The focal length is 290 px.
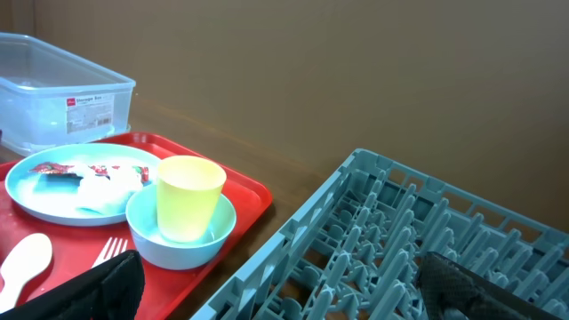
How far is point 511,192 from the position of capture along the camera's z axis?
517 mm

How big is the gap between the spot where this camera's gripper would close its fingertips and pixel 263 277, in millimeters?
165

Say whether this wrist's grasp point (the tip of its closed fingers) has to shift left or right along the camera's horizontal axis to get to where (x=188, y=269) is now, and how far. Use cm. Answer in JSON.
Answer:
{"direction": "left", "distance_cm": 10.0}

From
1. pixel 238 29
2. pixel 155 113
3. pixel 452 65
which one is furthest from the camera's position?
pixel 155 113

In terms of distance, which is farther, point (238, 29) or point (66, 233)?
point (238, 29)

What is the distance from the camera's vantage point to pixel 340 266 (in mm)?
343

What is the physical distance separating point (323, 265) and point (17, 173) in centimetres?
39.6

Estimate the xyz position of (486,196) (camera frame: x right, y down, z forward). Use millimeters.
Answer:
(383, 70, 534)

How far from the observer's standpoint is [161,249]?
28.0cm

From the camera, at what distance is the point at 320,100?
59.7 centimetres

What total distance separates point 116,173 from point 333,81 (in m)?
0.417

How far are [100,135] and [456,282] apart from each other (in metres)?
0.555

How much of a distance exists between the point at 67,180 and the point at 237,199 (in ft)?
0.754

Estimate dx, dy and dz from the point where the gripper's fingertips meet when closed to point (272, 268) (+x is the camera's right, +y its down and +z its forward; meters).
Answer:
(-0.008, 0.062, 0.161)

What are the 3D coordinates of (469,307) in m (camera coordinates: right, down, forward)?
(0.047, 0.037, 0.071)

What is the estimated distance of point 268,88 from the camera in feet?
2.072

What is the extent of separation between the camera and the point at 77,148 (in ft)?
1.408

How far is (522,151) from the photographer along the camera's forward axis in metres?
0.493

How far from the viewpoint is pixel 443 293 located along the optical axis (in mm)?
81

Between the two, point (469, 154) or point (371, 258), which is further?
point (469, 154)

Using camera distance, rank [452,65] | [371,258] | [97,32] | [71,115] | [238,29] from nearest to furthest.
[371,258] → [71,115] → [452,65] → [238,29] → [97,32]

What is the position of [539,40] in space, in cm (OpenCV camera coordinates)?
(40.0, -18.5, 44.4)

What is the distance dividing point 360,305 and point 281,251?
13.4cm

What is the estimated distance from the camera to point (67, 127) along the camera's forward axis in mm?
432

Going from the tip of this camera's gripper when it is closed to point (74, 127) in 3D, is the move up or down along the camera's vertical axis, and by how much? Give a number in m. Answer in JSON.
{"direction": "up", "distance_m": 0.084}

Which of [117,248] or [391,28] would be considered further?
[391,28]

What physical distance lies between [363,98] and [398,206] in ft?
0.715
